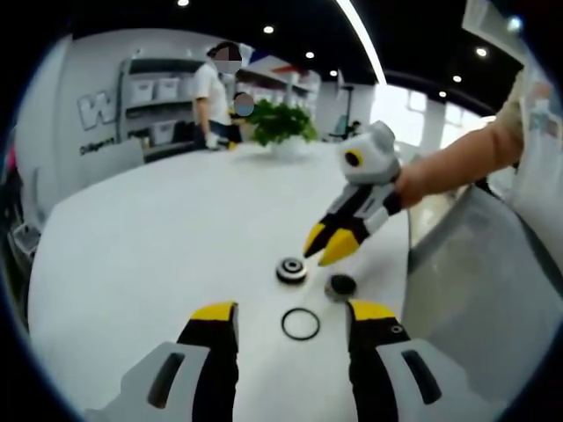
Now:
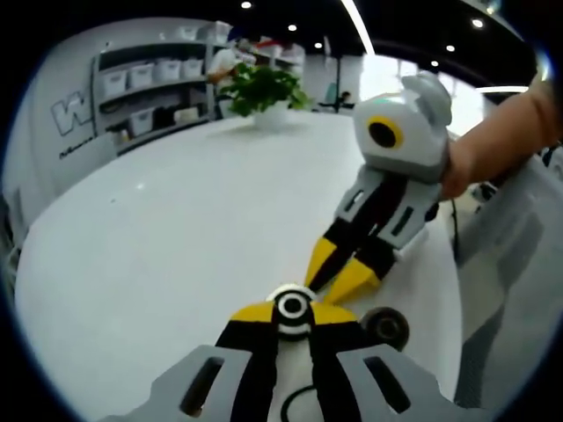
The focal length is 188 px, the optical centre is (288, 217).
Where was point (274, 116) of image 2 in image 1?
[289, 148]
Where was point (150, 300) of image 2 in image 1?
[205, 262]
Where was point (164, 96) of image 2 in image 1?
[185, 111]
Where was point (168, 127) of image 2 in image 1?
[187, 141]
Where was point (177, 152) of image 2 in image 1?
[207, 170]
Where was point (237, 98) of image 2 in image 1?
[258, 129]
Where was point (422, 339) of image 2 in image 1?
[371, 297]
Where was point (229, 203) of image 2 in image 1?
[255, 213]
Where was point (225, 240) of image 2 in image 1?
[254, 234]
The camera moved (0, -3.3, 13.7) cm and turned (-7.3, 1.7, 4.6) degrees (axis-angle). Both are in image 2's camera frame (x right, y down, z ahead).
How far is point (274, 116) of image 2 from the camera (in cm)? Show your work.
Match in image 1: (289, 148)
Lens distortion: too large to triangulate
Depth ≈ 66.5 cm
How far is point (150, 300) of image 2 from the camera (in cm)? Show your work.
Match in image 1: (205, 262)
Lens distortion: too large to triangulate
Depth ≈ 13.0 cm
